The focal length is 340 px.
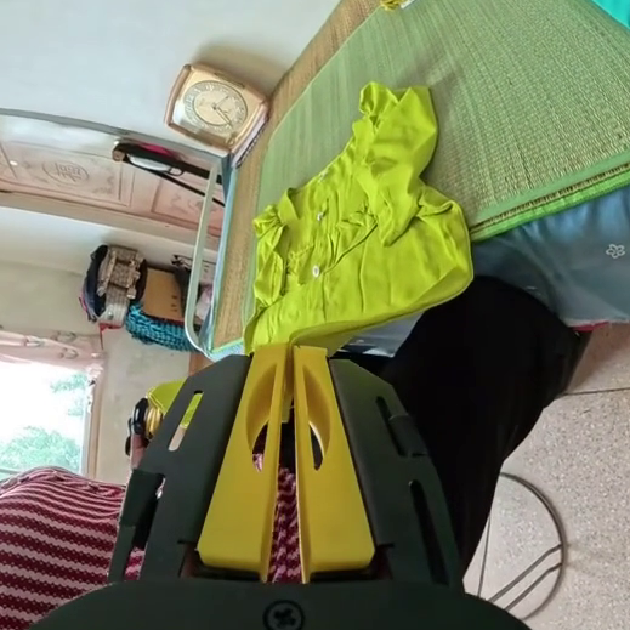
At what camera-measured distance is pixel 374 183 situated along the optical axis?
506 mm

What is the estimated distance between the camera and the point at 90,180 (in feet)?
5.271

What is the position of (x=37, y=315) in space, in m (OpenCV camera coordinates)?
(-2.347, -0.065, 2.301)

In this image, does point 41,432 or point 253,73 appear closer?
point 253,73

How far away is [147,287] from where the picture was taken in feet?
7.683

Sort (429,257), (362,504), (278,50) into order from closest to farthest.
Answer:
(362,504) < (429,257) < (278,50)

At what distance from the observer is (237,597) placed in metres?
0.041

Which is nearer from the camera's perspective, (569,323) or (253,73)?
(569,323)

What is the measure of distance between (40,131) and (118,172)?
1.593ft

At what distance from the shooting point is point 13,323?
7.133 ft

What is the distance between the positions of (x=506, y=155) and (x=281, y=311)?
50.1 centimetres

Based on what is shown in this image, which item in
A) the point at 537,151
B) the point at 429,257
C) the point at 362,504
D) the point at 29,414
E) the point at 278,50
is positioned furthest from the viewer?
the point at 29,414

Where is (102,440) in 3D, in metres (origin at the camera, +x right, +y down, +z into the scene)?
(-1.812, 1.036, 2.420)

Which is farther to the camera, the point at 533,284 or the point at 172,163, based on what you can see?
the point at 172,163

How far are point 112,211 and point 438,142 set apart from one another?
7.242 ft

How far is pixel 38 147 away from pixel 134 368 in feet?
6.500

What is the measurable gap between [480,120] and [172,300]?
2472mm

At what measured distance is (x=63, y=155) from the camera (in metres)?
1.361

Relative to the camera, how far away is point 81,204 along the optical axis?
187.3 centimetres

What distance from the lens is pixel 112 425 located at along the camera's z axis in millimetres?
2494

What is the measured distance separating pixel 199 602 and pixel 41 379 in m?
3.296

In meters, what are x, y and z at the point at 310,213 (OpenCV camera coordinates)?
(-0.008, -0.218, 0.719)

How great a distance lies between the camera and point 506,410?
30.5 cm
